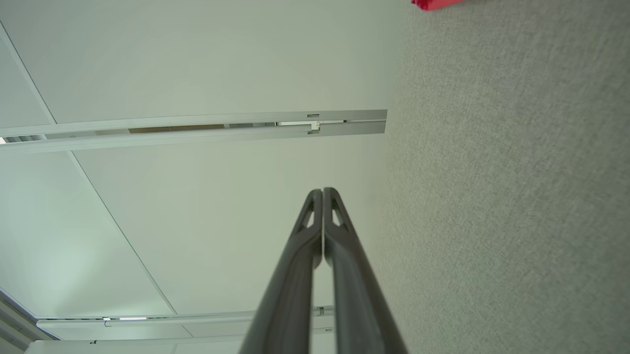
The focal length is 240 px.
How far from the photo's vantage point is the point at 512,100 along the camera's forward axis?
0.489 feet

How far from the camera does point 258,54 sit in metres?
0.633

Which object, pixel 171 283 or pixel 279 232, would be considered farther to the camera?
pixel 171 283

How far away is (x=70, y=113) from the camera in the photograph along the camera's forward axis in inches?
27.66

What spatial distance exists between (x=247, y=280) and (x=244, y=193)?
19.71 inches

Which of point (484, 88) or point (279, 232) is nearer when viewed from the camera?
point (484, 88)

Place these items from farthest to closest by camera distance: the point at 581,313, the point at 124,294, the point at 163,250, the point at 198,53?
1. the point at 124,294
2. the point at 163,250
3. the point at 198,53
4. the point at 581,313

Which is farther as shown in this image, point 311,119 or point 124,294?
point 124,294

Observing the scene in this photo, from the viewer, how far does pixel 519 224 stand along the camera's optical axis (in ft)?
0.490

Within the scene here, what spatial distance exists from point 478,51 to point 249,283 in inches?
47.45

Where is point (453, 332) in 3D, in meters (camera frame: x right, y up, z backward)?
(0.130, -0.149, -0.223)

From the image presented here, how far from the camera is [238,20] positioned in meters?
0.592

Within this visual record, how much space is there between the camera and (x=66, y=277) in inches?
41.45

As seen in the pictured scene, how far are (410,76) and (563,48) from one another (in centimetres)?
19.1

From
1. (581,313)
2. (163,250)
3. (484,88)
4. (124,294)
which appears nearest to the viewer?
(581,313)

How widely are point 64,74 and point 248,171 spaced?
0.581m

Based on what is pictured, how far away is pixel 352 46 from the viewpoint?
24.69 inches

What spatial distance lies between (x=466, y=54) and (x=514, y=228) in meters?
0.136

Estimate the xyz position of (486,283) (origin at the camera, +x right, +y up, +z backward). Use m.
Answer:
(0.129, -0.082, -0.179)

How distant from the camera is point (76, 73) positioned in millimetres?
647

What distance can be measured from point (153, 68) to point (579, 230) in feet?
2.778

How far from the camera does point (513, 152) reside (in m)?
0.151

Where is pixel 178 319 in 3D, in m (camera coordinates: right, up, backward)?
(-0.727, -0.767, -1.256)
